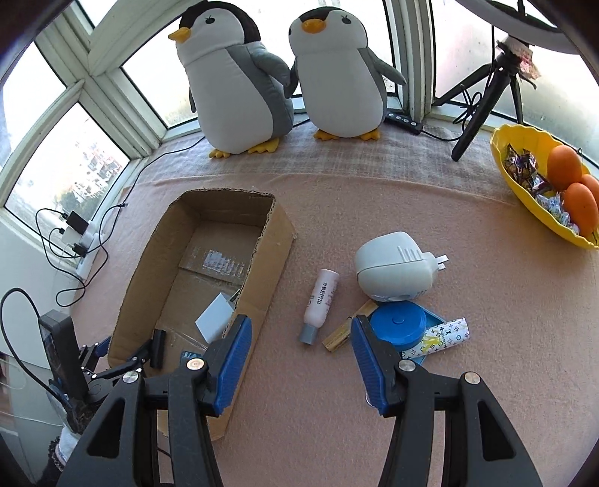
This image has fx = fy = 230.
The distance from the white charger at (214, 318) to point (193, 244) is 0.13 m.
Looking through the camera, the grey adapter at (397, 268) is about 0.17 m away.
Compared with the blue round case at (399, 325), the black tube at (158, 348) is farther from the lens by 0.06 m.
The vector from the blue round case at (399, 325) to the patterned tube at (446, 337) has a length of 0.05 m.
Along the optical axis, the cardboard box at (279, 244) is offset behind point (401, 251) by 0.06 m.
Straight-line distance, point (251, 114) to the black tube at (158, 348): 0.36 m.
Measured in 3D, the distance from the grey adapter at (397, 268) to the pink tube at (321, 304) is 0.08 m.
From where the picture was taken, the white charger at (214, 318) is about 0.22 m away.
